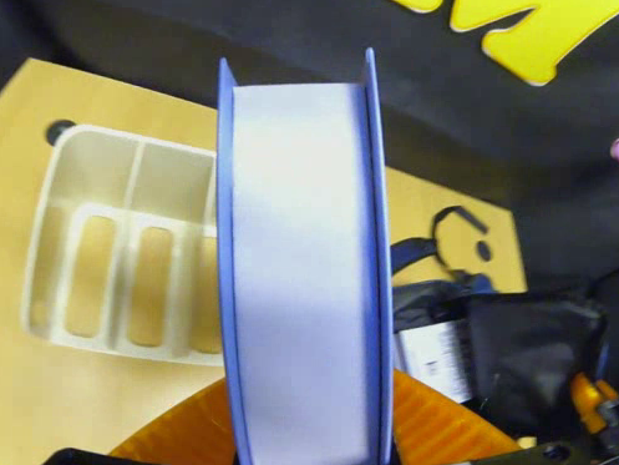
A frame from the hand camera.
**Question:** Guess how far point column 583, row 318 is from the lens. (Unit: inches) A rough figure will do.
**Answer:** 18 in.

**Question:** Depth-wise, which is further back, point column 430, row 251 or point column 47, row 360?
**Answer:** Point column 430, row 251.

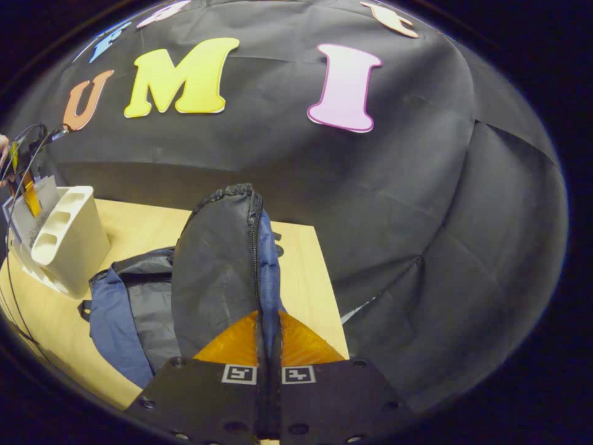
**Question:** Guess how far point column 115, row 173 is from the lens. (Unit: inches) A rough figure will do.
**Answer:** 20 in.

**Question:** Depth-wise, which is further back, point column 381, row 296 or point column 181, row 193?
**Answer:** Point column 381, row 296.

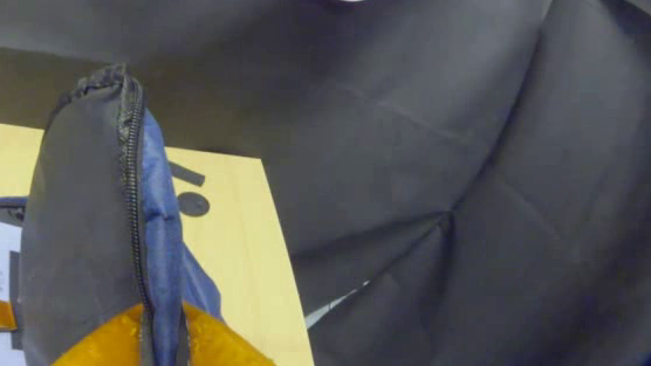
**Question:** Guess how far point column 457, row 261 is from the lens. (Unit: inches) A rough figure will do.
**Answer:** 31 in.

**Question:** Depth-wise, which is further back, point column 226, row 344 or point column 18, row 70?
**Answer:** Point column 18, row 70.

